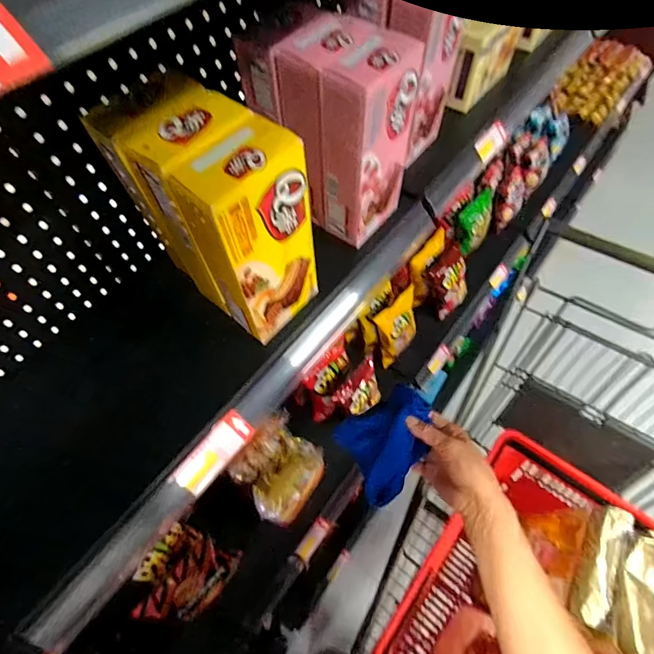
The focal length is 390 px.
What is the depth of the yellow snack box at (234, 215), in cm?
42.4
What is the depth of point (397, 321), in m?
1.042
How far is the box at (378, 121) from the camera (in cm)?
49.1
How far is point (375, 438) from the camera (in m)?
0.505
